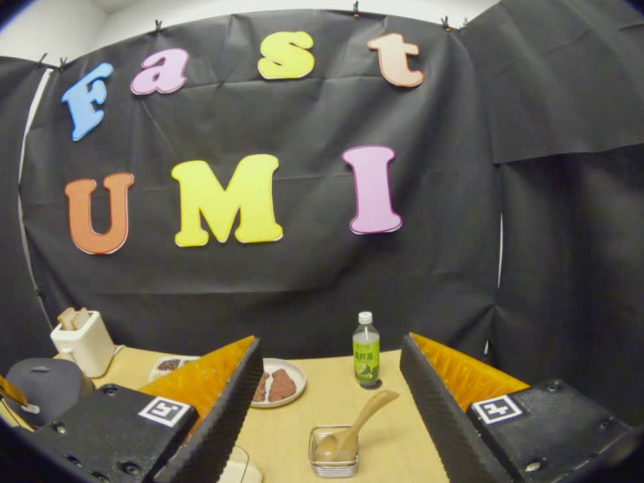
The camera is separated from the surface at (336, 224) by 82.5 cm.
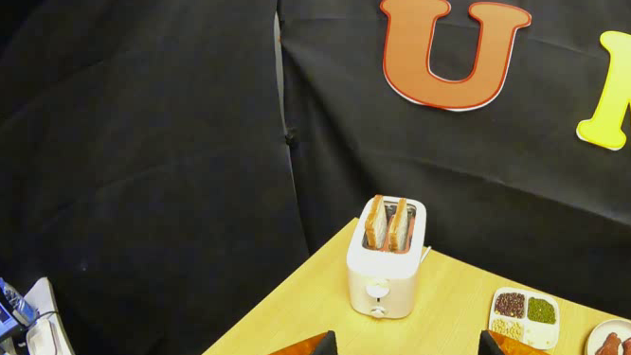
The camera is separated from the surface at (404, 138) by 63.9 cm.
